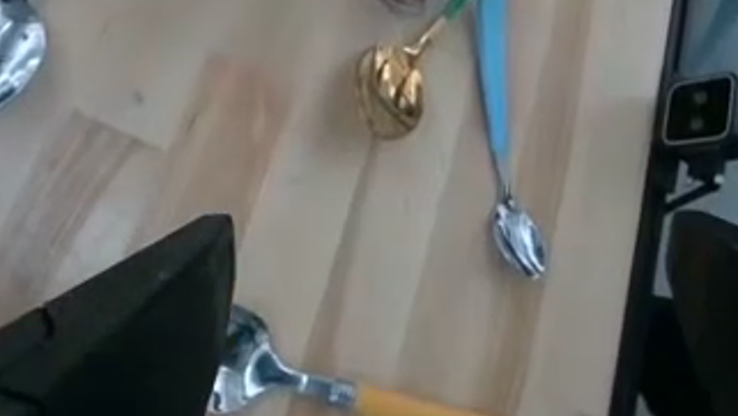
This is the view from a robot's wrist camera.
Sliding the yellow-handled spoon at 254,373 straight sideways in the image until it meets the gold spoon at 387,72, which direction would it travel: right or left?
right
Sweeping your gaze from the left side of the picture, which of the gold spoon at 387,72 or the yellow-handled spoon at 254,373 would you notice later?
the gold spoon
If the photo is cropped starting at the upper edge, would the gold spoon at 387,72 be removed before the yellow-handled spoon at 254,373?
yes
